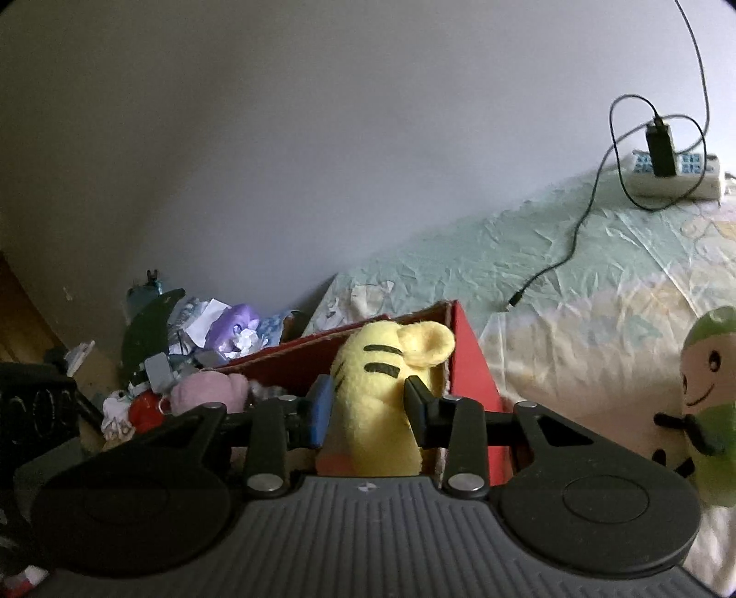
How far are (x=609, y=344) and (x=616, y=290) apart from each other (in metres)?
0.073

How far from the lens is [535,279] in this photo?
379 millimetres

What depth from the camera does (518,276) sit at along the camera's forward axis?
0.402 meters

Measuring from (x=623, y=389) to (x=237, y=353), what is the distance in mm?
630

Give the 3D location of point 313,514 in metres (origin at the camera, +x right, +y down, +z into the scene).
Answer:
(-0.010, 0.037, 0.048)

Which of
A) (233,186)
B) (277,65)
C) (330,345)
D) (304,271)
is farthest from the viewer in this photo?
(304,271)

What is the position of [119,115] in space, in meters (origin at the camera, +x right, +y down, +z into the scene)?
(-0.617, -0.446, 0.574)

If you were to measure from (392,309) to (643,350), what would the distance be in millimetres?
342

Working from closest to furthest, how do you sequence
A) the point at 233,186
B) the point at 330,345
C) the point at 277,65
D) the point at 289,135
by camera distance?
the point at 330,345 < the point at 277,65 < the point at 289,135 < the point at 233,186

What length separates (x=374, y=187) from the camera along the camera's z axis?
0.600m

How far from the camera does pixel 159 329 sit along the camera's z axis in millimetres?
640

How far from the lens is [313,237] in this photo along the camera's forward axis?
69.0 cm

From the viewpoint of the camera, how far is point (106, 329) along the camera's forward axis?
110.9 centimetres

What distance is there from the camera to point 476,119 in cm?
48.5

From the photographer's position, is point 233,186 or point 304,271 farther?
point 304,271

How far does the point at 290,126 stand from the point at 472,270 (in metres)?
0.410

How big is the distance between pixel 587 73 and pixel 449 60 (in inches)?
9.14

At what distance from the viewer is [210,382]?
0.827 ft

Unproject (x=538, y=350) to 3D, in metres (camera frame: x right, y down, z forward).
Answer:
(0.161, 0.051, 0.300)

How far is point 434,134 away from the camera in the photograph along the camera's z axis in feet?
1.701

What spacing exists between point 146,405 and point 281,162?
57.8 cm

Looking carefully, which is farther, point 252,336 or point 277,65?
point 252,336
